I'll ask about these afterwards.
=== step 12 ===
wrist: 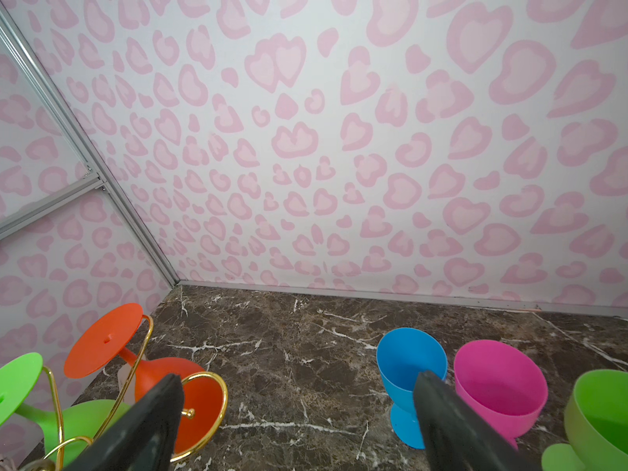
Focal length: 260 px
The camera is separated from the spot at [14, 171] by 56.3cm.
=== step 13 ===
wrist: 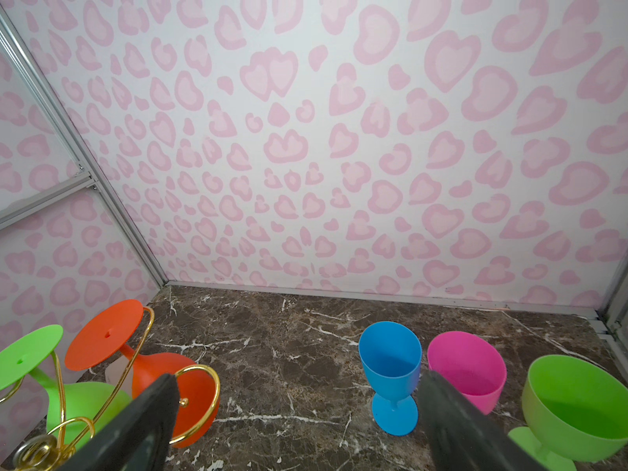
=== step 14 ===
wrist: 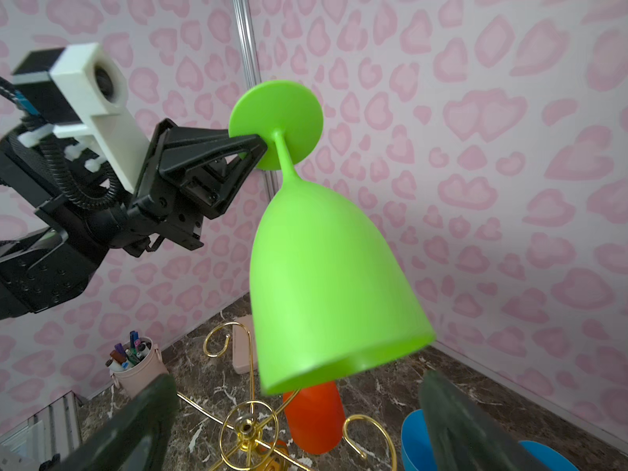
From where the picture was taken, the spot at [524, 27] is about 40.0cm away.
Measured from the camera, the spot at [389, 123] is 58.3cm away.
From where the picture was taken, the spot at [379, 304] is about 9.5cm away.
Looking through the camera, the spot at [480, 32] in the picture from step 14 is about 43.3cm away.
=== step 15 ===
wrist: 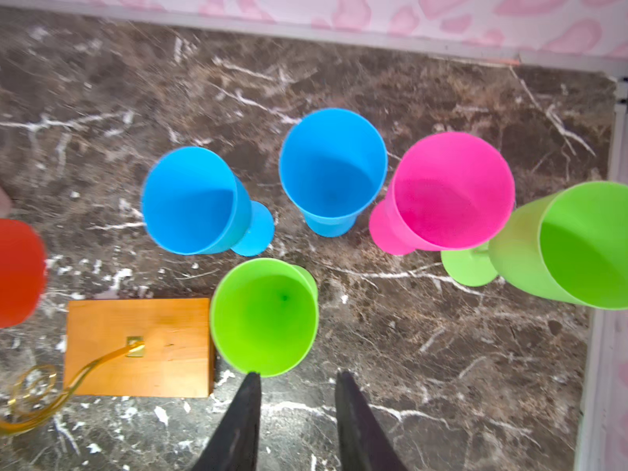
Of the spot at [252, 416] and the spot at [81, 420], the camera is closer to the spot at [252, 416].
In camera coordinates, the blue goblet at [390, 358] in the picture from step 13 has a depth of 42.2cm.
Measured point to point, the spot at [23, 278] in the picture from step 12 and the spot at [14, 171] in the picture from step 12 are 23.6cm apart.
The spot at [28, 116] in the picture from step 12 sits 58.6cm from the camera.
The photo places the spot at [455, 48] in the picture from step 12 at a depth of 38.7cm.
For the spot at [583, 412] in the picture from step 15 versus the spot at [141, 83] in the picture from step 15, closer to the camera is the spot at [583, 412] in the picture from step 15.
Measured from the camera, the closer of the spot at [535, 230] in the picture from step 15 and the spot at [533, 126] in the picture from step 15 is the spot at [535, 230] in the picture from step 15.
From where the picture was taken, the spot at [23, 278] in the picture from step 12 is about 57.8cm away.
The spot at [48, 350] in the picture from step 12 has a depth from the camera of 61.7cm.
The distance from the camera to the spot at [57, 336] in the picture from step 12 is 63.4cm.
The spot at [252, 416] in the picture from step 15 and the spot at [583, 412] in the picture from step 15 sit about 45.0cm from each other.
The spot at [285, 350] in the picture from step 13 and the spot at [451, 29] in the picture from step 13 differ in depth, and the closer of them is the spot at [451, 29] in the picture from step 13.
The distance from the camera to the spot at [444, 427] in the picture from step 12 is 8.5cm.
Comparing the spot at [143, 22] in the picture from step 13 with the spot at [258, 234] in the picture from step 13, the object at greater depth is the spot at [258, 234] in the picture from step 13.
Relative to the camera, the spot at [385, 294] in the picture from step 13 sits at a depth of 67.9cm.
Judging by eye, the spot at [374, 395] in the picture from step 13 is 48.6cm from the camera.
